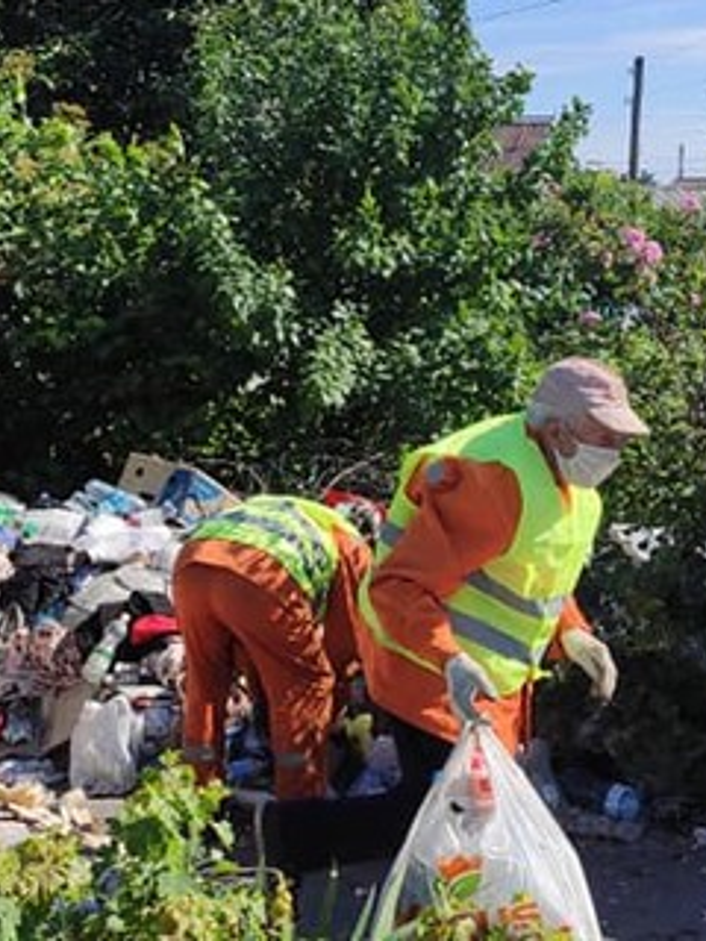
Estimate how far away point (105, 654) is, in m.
5.904
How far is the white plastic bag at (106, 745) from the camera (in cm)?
548.0
